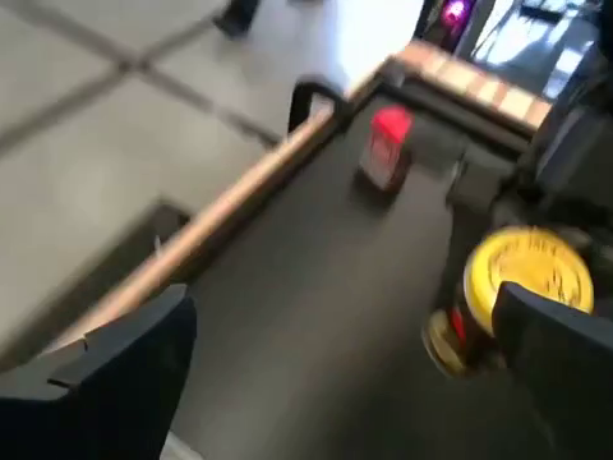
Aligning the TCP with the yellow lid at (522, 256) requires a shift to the right.
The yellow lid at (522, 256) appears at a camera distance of 17.9 centimeters.
